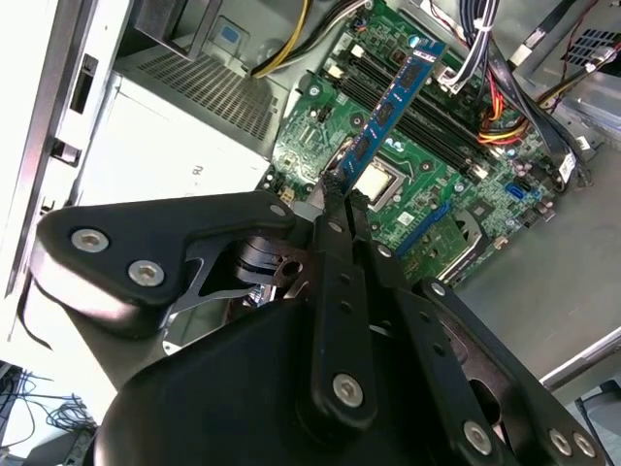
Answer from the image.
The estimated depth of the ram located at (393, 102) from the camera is 15.5 cm.
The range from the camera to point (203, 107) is 19.6 cm.
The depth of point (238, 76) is 27.3 cm.
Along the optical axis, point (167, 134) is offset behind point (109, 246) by 11.1 cm.
